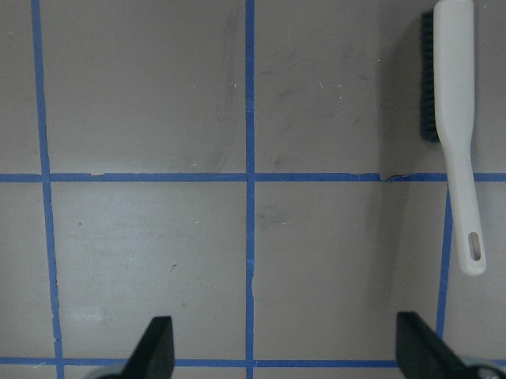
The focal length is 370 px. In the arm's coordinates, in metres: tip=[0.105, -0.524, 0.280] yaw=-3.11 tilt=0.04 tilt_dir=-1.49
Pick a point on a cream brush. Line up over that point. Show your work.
Cream brush: pixel (454, 134)
Going straight down, the gripper lands at: (267, 222)
Error right in the picture ≈ 0.190 m
Error up in the picture ≈ 0.095 m
Picture right, in the arm's axes = (cos(yaw), sin(yaw)) = (cos(-3.11), sin(-3.11)) = (-1.000, -0.032)
Picture up, in the arm's axes = (-sin(yaw), cos(yaw)) = (0.032, -1.000)
Move = error right × picture right + error up × picture up = 0.190 × (-1.000, -0.032) + 0.095 × (0.032, -1.000) = (-0.187, -0.101) m
Goal = tip + move = (0.105, -0.524) + (-0.187, -0.101) = (-0.082, -0.625) m
Length of the move = √((-0.187)² + (-0.101)²) = 0.213 m
Lined up already (within 0.02 m)? 0.213 ≥ 0.02, so no
